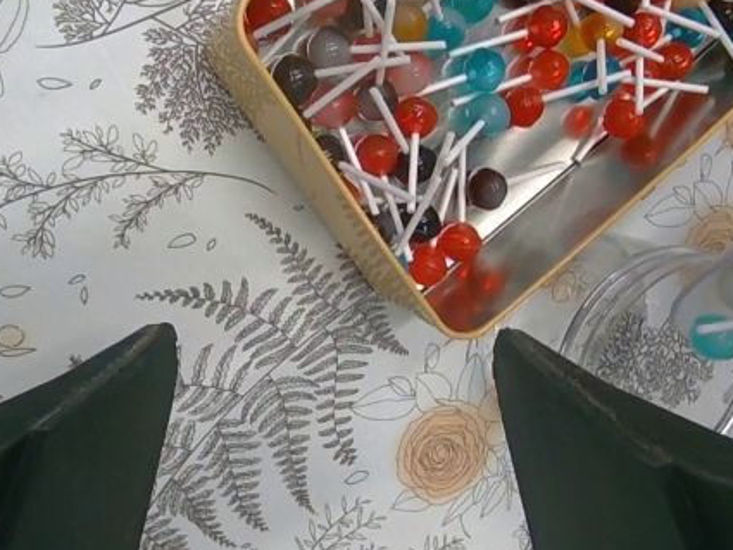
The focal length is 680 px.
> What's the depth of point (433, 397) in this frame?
approximately 25.7 cm
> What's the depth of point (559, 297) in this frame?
approximately 27.0 cm
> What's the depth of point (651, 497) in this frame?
approximately 7.8 cm
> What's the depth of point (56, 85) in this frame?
approximately 19.1 cm
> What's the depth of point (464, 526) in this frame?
approximately 27.5 cm
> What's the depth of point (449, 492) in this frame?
approximately 26.8 cm
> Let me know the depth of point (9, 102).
approximately 18.8 cm
